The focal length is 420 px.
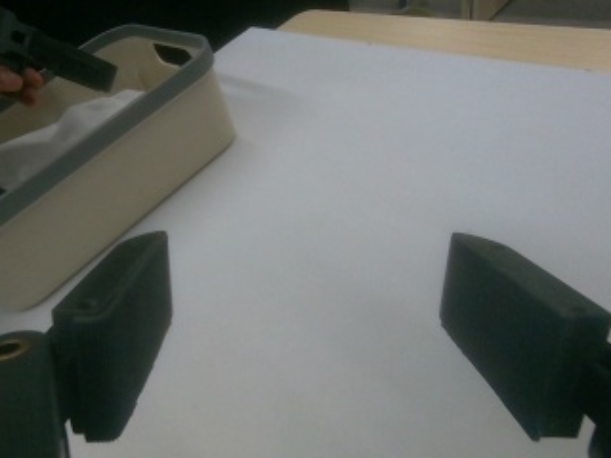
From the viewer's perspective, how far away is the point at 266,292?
10.36 inches

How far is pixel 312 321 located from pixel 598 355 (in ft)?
0.595

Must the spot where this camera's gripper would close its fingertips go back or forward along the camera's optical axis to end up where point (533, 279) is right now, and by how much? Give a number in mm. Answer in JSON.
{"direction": "back", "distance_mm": 33}

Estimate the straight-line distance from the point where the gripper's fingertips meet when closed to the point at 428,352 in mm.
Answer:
134

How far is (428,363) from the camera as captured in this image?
0.698 ft

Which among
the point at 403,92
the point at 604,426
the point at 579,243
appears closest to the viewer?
the point at 604,426

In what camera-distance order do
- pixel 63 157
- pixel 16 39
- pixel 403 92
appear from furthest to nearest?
pixel 403 92 > pixel 16 39 > pixel 63 157

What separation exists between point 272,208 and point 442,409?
0.576ft

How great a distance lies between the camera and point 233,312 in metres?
0.259

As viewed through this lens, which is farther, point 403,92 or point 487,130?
point 403,92

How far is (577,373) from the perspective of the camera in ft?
0.234

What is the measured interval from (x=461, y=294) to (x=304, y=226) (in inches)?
7.92

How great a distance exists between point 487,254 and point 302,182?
0.795 feet

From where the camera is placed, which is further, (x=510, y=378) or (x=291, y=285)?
(x=291, y=285)

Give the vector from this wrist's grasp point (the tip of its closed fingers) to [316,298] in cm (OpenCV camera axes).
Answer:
(0.7, 3.6, 14.0)

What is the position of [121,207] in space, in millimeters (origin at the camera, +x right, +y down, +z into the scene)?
(-147, -17, 318)

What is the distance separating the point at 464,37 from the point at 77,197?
408 mm

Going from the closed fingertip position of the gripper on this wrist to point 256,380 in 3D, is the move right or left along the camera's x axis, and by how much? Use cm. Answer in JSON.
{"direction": "left", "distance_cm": 2.6}

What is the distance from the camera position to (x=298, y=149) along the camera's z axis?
0.354 meters

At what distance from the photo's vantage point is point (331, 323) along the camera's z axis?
0.239m

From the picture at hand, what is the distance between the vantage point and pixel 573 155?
0.920ft

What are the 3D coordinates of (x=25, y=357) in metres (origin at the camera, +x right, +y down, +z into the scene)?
(-0.042, 0.019, 0.058)

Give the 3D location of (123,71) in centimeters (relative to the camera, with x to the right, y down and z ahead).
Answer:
(-20.5, -17.7, 44.8)

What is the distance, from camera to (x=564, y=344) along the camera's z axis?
0.070 m

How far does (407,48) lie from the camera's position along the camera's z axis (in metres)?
0.419

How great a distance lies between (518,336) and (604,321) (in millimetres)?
14

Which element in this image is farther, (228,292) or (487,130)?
(487,130)
